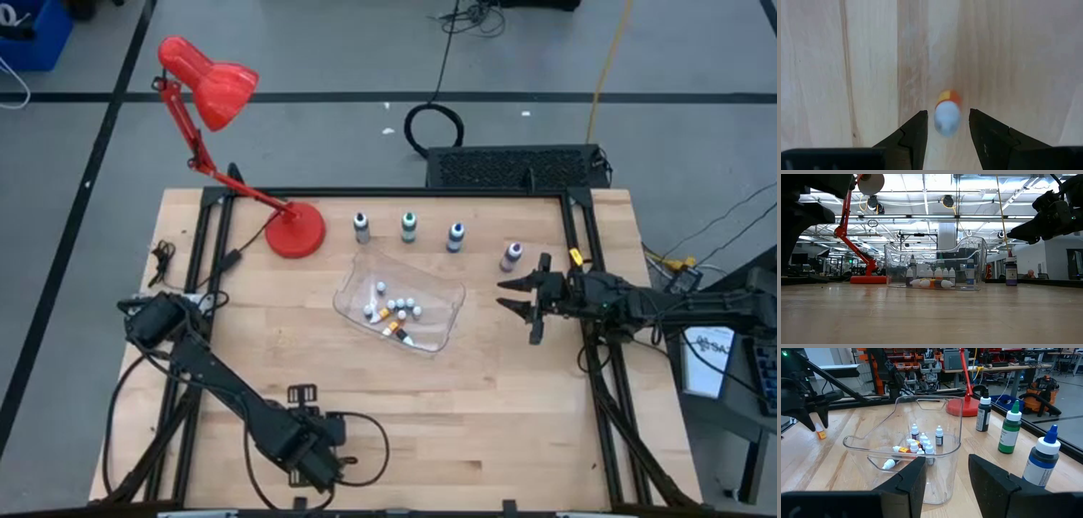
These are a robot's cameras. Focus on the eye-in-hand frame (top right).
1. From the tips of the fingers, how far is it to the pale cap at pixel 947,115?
1.5 centimeters
